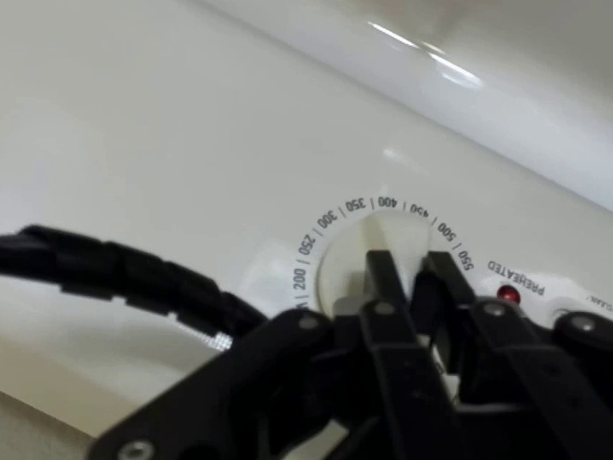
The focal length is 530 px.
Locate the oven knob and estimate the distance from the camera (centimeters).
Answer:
(347, 258), 18.7 centimeters

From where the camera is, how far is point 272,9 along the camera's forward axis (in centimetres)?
33.0

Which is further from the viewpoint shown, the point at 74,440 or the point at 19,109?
the point at 74,440

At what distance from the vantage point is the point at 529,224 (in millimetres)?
210

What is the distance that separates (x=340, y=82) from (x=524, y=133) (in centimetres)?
16.1

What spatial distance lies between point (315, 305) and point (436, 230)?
56mm

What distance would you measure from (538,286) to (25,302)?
7.09 inches

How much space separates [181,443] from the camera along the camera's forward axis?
8.6 centimetres

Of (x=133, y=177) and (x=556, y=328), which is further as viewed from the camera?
(x=133, y=177)

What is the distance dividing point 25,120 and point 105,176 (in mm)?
35

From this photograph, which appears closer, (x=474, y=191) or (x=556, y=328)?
(x=556, y=328)

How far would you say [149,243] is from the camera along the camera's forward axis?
0.18 m

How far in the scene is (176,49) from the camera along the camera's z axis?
0.696 ft

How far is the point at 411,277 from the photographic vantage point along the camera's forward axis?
0.609 feet

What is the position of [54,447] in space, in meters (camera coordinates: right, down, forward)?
(-0.149, 0.129, 0.315)

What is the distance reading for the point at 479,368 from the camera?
12.9 cm

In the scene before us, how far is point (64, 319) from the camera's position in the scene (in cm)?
16.9

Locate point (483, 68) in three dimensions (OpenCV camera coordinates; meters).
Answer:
(0.108, -0.099, 0.326)
